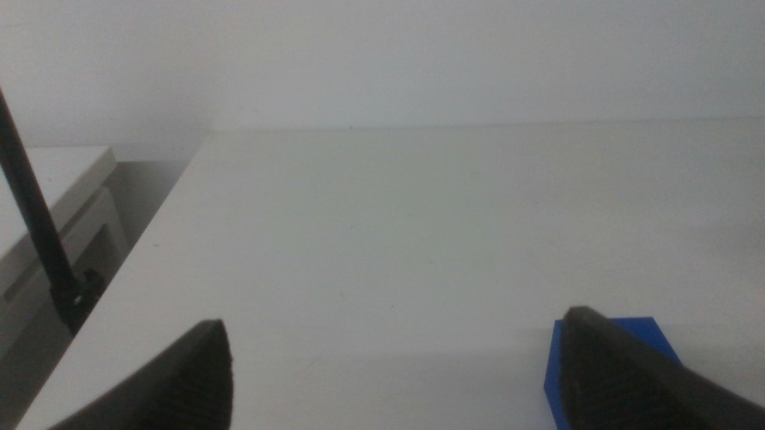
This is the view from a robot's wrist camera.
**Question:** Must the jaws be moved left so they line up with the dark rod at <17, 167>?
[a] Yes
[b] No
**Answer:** a

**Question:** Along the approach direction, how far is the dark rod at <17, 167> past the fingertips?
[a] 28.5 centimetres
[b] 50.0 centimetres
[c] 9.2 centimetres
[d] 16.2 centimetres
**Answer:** a

